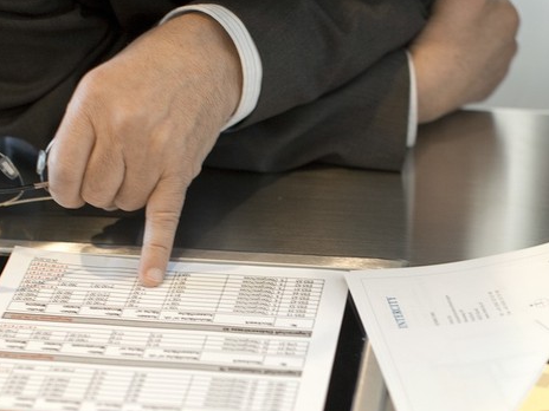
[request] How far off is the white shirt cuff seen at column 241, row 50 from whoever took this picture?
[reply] 91.7 cm
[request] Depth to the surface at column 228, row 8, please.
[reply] 92.3 cm
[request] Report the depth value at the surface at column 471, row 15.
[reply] 105.4 cm
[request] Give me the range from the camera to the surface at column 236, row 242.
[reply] 92.8 cm
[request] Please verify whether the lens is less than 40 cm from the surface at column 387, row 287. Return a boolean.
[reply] false
